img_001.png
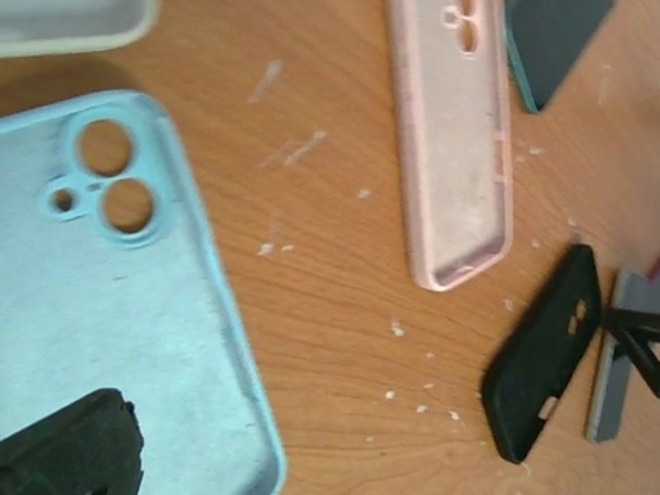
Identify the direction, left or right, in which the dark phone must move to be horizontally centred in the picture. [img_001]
left

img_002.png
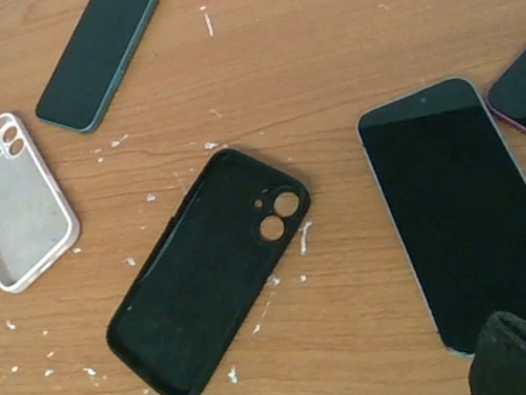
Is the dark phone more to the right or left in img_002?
right

